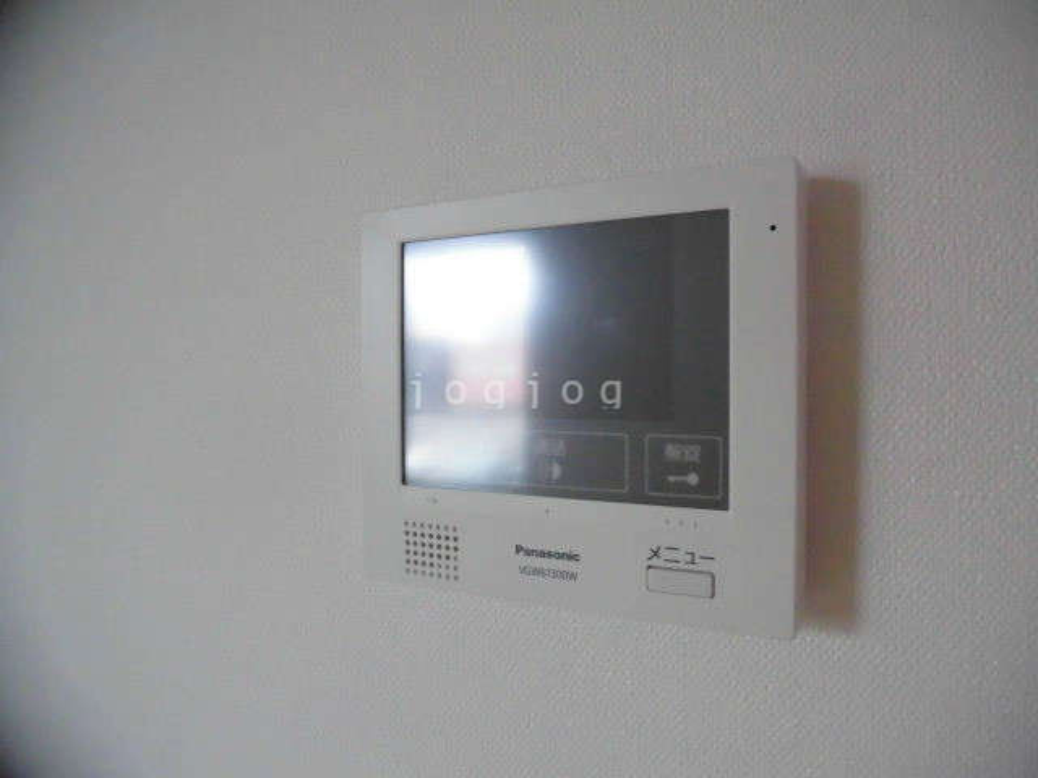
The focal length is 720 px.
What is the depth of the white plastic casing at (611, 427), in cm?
27.6
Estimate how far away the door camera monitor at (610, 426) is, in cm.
27.6
